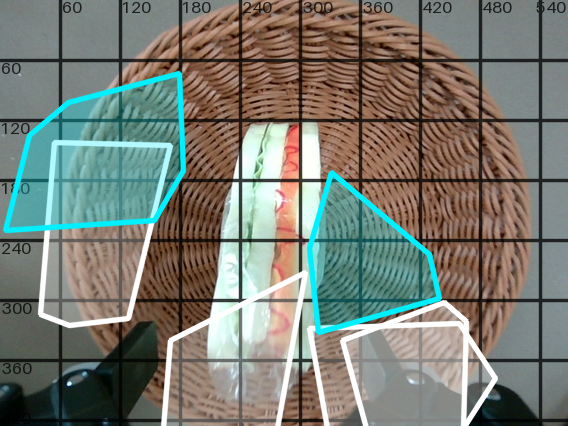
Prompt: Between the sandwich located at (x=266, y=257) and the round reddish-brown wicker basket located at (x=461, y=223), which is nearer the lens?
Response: The sandwich is the nearer one.

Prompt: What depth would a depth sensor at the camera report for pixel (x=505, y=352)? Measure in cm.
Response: 29.0 centimetres, roughly.

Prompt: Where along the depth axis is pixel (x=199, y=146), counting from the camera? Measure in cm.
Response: Maybe 24.6 centimetres.

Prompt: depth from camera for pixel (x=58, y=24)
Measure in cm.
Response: Estimated at 24.6 centimetres.

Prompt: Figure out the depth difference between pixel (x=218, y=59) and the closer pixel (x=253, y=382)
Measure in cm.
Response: Just about 5.6 centimetres.

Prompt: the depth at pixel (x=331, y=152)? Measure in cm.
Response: 24.5 centimetres or so.

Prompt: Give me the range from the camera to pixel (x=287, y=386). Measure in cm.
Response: That's 15.4 centimetres.

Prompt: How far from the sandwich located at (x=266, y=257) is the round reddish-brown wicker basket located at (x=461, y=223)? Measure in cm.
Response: I'd say 15.6 centimetres.

